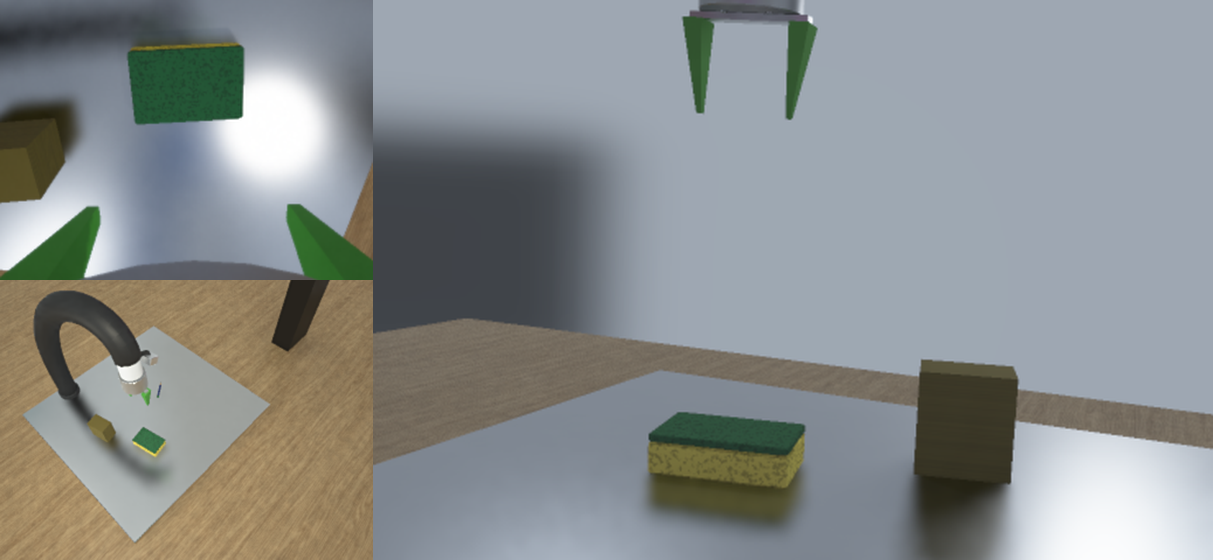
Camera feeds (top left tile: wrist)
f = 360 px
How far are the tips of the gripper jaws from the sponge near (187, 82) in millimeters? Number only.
242
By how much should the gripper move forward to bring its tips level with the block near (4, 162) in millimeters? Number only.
186
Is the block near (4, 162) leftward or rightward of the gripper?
left
